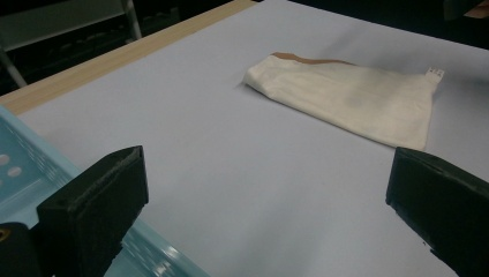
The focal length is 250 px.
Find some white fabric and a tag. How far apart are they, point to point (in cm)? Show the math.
White fabric: at (374, 100), depth ~ 33.0 cm
Tag: at (435, 73), depth ~ 33.6 cm
Difference in the image plane ~ 9.5 cm
Depth difference = 33.6 - 33.0 = 0.6 cm
Distance = sqrt(difference in the image plane**2 + depth difference**2) = sqrt(9.5**2 + 0.6**2) = 9.5 cm
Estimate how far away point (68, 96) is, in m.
0.328
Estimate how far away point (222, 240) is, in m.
0.204
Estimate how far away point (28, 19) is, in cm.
122.6
